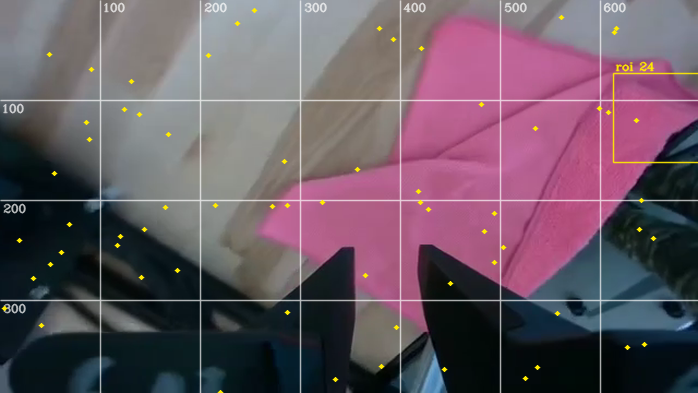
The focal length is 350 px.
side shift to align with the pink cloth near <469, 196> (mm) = right: 85
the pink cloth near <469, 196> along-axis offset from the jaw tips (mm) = 175
